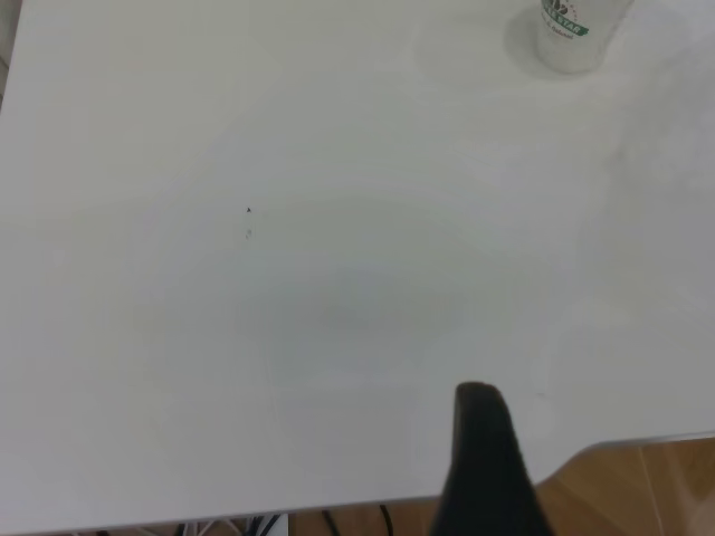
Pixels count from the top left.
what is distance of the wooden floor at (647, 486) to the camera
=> The estimated depth of the wooden floor at (647, 486) from the camera is 1.203 m.
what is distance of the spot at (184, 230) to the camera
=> The estimated depth of the spot at (184, 230) from the camera is 0.548 m.
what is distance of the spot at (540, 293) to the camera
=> The estimated depth of the spot at (540, 293) from the camera is 0.513 m.
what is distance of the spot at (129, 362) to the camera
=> The estimated depth of the spot at (129, 362) from the camera is 0.503 m.
